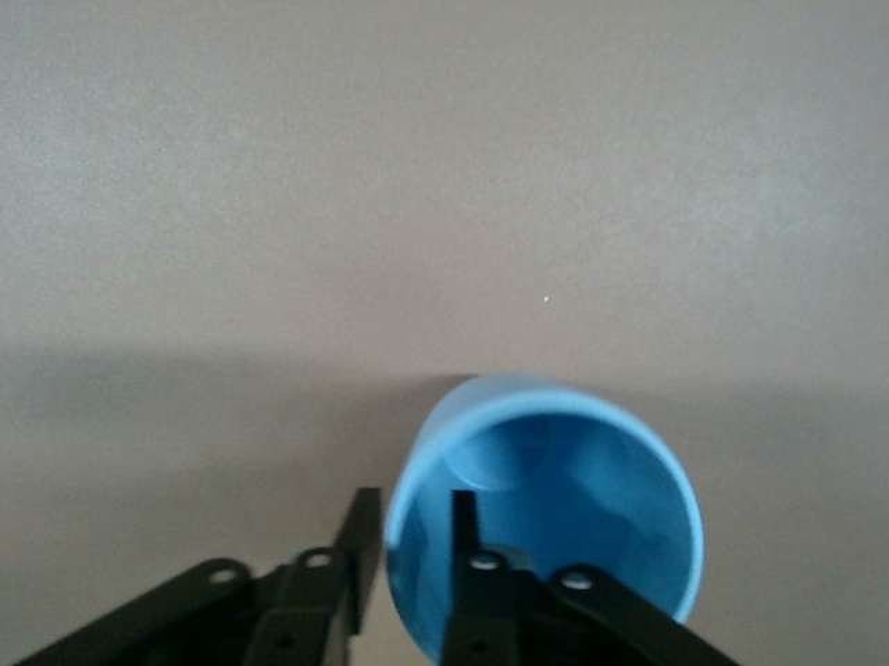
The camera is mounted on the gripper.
Would the hand remain short of the cup seen at 584,487 following a 9 cm forward move along its axis?
Options: Yes | No
=> No
am i left of the cup seen at 584,487
Options: Yes | No
=> Yes
Up-down offset from the TCP line to the cup seen at 584,487, per the wrist camera?
=> 0.3 cm up
